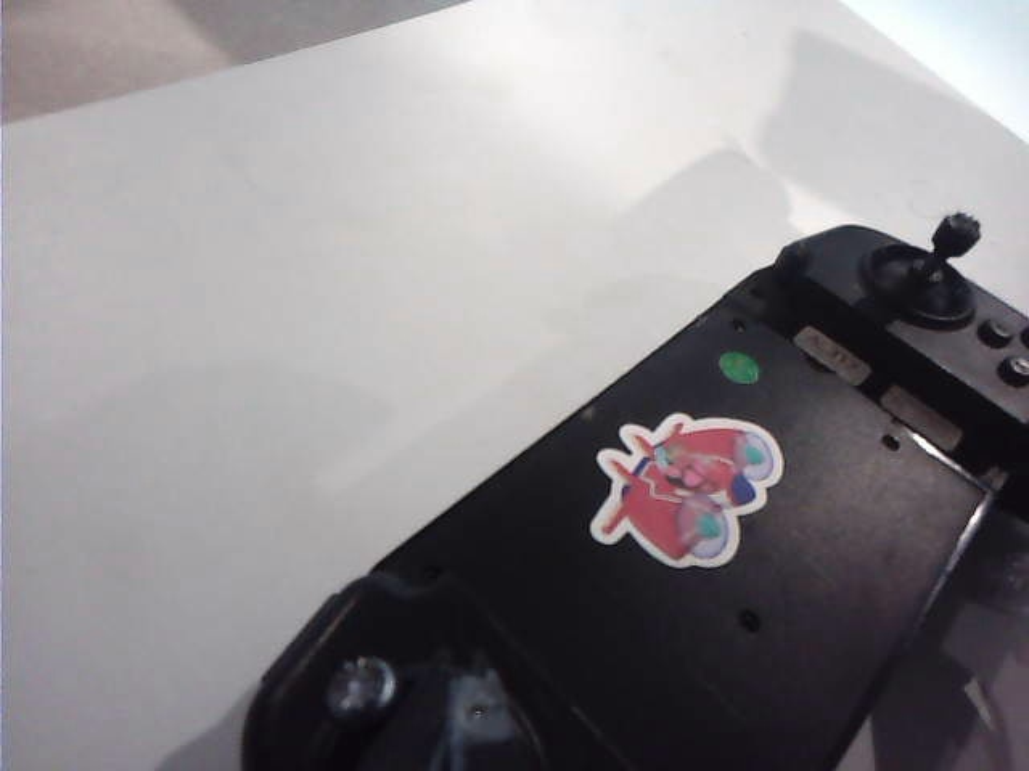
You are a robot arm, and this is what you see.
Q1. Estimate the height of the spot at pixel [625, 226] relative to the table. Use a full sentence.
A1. Relative to the table, the height of the spot at pixel [625, 226] is 0 millimetres.

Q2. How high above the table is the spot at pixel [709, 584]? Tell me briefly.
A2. The spot at pixel [709, 584] is 28 millimetres above the table.

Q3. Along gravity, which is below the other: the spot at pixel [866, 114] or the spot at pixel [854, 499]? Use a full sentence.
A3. Of the spot at pixel [866, 114] and the spot at pixel [854, 499], the spot at pixel [866, 114] is lower.

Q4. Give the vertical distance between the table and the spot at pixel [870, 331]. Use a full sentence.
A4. Relative to the table, the height of the spot at pixel [870, 331] is 35 millimetres.

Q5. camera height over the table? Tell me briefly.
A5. The camera is 156 millimetres above the table.

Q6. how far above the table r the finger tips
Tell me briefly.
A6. The fingertips are 57 millimetres off the table.

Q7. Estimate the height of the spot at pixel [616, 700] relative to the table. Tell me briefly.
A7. The spot at pixel [616, 700] is 29 millimetres above the table.

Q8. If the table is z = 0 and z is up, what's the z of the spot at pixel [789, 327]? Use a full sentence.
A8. Relative to the table, the height of the spot at pixel [789, 327] is 27 millimetres.

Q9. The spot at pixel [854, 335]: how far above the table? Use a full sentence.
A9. Relative to the table, the height of the spot at pixel [854, 335] is 32 millimetres.

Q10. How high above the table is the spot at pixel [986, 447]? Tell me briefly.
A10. The spot at pixel [986, 447] is 32 millimetres above the table.

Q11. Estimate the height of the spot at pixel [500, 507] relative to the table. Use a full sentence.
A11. Relative to the table, the height of the spot at pixel [500, 507] is 26 millimetres.

